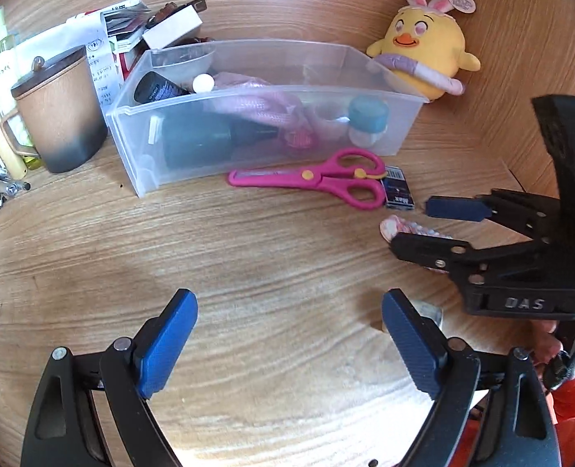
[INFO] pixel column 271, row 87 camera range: 14 centimeters.
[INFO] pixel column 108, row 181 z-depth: 18 centimeters.
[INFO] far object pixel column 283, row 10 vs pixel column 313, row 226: Pixel column 283, row 10.
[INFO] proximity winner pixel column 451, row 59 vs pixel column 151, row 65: Pixel column 151, row 65.
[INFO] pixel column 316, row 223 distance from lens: 18 centimeters.
